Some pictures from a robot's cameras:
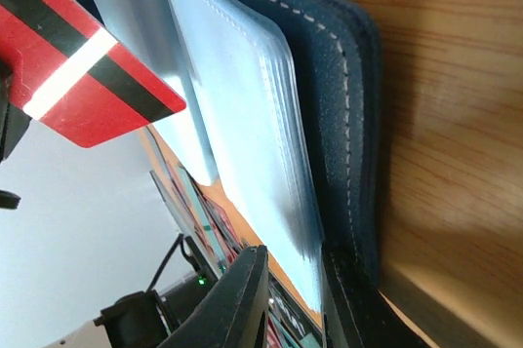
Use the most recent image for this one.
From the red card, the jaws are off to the right as seen in the photo.
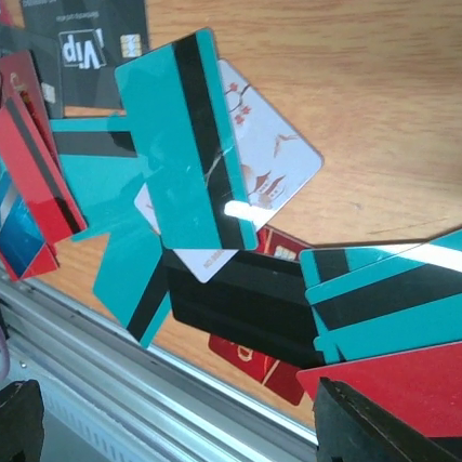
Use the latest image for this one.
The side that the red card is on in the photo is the left.
